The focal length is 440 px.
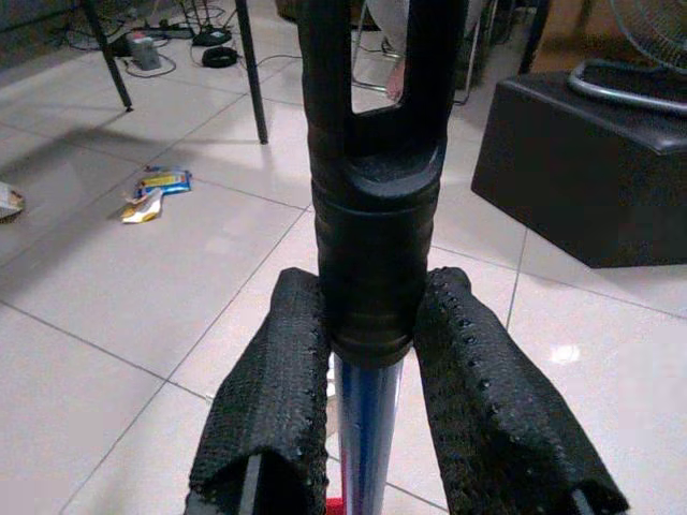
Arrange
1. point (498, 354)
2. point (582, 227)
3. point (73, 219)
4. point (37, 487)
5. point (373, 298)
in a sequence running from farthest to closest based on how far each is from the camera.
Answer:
1. point (73, 219)
2. point (582, 227)
3. point (37, 487)
4. point (373, 298)
5. point (498, 354)

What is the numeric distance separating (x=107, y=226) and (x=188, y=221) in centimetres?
19.6

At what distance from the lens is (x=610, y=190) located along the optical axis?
87.0 cm

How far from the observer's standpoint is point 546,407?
0.191 feet

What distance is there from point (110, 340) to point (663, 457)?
0.978 metres

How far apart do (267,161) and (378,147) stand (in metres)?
1.252

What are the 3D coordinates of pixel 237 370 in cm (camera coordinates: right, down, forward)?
(-1.7, 1.8, 6.6)

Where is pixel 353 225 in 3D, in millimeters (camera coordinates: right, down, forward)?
(1, -4, 76)

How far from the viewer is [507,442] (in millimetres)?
56

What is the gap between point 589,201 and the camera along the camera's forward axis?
911mm

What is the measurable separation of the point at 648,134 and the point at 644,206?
0.141 meters

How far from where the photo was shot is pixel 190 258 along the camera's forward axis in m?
0.989

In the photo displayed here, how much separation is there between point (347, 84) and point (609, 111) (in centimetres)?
98.3

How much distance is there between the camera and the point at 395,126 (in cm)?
7.2

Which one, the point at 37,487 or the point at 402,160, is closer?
the point at 402,160

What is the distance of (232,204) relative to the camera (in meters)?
1.131

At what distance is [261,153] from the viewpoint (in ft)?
4.286

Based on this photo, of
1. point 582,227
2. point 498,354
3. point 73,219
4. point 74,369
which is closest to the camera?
point 498,354

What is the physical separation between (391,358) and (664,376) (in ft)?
2.967

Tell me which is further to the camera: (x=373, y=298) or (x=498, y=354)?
(x=373, y=298)

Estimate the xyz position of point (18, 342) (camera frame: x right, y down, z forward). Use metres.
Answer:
(-0.632, 0.177, 0.830)

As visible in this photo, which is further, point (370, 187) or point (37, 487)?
point (37, 487)

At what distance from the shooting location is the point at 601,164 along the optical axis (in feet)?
2.838
